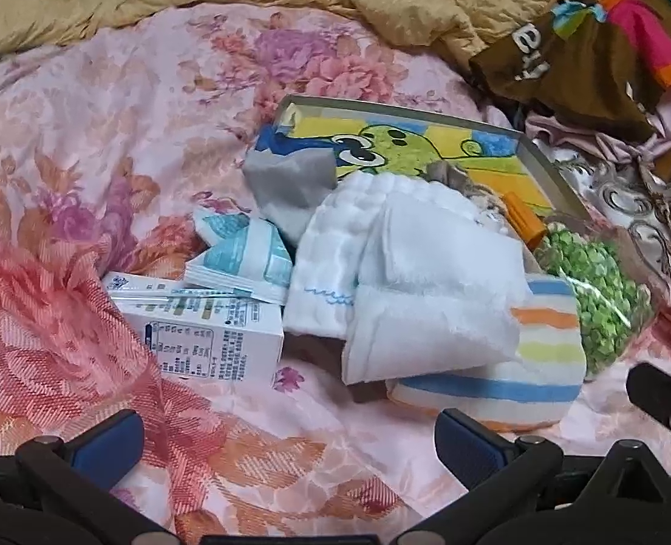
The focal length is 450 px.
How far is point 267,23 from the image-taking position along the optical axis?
0.674m

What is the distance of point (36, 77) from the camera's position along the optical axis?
0.345 metres

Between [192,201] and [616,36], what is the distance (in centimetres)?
66.3

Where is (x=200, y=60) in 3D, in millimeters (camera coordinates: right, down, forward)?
(-190, -313, 594)

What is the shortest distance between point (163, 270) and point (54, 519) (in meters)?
0.270

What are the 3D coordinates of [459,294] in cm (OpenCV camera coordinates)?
(6.1, 1.0, 21.9)

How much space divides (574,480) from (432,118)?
61.9 cm

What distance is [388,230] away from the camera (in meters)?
0.244

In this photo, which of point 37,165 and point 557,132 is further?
point 557,132

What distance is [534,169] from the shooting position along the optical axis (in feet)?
1.920

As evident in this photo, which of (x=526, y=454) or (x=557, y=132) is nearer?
(x=526, y=454)

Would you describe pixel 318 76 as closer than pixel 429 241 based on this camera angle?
No

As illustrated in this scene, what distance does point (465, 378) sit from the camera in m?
0.225

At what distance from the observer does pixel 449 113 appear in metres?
0.691

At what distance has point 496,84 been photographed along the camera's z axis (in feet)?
2.268

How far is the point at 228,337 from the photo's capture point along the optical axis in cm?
23.8

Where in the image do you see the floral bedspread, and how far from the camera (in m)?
[42, 202], 0.285 m

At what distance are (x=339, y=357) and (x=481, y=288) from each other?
0.331 feet
